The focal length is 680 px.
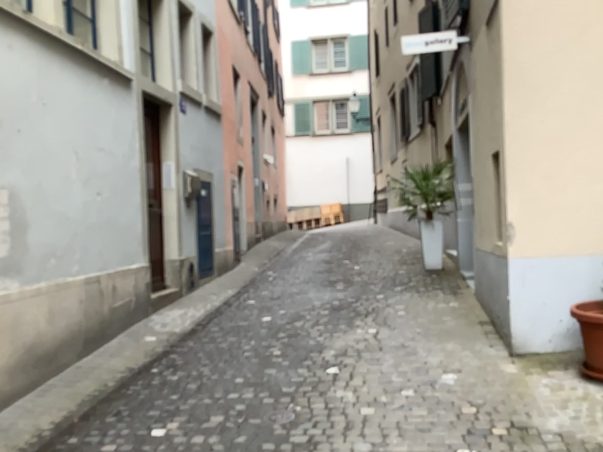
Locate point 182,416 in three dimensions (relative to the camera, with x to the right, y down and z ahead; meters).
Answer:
(-0.70, 1.12, 4.00)

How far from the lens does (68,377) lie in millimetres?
4800

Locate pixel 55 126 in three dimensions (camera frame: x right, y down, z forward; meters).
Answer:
(-1.79, -0.72, 4.98)

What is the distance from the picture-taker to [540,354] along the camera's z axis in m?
4.74

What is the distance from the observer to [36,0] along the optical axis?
4691mm

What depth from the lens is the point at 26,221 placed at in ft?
14.9

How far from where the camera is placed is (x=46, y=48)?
484cm

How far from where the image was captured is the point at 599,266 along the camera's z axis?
4694mm

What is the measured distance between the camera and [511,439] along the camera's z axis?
135 inches

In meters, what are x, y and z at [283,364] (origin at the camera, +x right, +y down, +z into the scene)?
(-0.13, 1.01, 4.97)

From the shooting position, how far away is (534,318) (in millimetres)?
4680

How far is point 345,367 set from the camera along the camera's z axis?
481 cm
